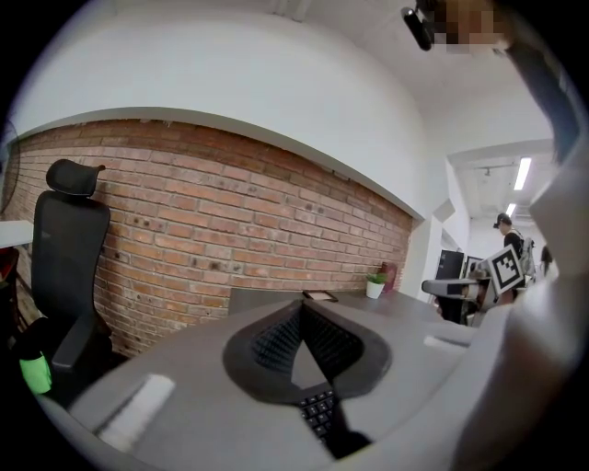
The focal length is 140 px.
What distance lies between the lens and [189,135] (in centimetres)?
44.4

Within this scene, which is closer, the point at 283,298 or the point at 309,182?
the point at 283,298

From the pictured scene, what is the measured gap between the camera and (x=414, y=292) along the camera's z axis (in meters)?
0.968

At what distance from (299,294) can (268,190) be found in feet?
1.704

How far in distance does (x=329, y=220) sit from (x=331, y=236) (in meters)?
0.092

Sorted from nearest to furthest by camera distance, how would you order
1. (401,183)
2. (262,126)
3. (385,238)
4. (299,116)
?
(262,126) < (299,116) < (401,183) < (385,238)

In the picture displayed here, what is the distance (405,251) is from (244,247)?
1.337 metres

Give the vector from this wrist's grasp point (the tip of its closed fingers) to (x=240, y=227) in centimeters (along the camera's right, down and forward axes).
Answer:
(-24.7, -8.0, 45.9)

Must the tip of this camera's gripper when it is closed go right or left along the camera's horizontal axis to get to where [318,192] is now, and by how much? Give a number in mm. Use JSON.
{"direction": "right", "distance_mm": 110}

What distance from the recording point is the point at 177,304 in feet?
1.541

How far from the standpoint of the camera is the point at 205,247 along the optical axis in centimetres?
51.8

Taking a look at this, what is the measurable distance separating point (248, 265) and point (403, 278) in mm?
1354

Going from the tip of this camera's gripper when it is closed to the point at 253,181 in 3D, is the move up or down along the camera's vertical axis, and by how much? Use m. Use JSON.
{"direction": "up", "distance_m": 0.284}

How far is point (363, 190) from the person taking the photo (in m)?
0.817

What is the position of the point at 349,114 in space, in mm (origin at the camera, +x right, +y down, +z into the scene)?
(282, -636, 572)

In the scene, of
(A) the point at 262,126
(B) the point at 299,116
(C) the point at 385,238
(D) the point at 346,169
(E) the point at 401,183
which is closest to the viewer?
(A) the point at 262,126

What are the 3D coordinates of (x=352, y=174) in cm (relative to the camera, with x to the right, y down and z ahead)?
(29.6, -31.1, 66.0)

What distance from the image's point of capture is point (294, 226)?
2.166ft

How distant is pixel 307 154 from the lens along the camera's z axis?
573 mm

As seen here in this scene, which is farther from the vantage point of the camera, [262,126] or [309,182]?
[309,182]

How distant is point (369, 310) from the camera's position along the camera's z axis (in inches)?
22.66

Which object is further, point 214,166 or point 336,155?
point 336,155

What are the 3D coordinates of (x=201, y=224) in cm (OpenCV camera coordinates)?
(-39.4, -3.7, 50.6)

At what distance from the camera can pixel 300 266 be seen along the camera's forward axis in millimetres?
686

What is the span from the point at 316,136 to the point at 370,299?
89.6 centimetres

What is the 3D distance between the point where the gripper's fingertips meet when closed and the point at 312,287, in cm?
66.1

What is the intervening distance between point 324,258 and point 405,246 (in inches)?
35.94
